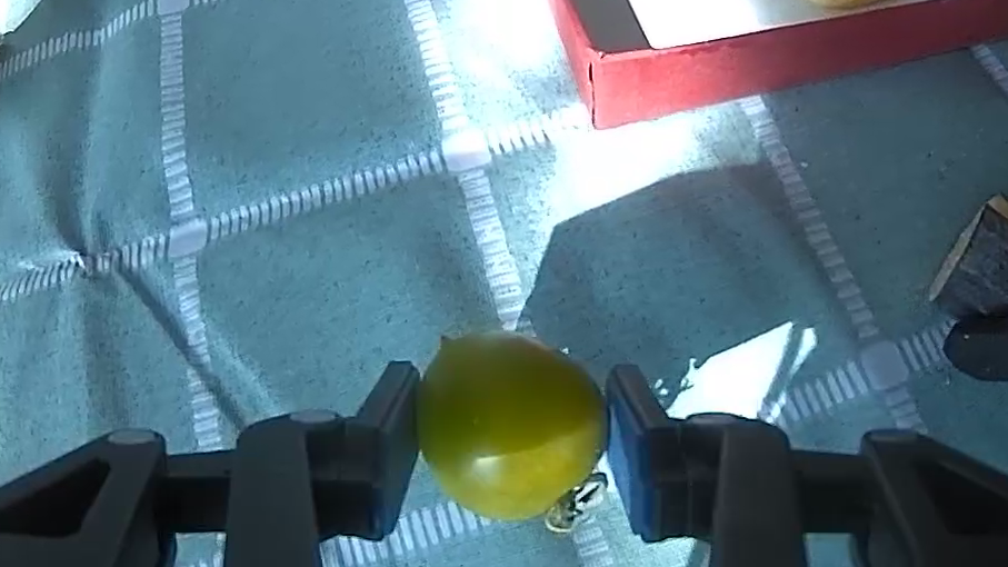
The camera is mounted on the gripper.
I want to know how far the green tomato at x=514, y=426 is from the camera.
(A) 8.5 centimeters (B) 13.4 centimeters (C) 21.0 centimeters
B
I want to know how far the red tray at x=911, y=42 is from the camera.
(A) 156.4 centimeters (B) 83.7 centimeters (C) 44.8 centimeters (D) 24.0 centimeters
D
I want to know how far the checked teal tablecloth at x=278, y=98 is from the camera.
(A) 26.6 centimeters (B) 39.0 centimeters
A
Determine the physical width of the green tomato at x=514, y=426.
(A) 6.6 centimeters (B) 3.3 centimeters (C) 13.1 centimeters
B
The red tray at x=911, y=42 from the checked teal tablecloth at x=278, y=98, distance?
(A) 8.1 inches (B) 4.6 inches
A
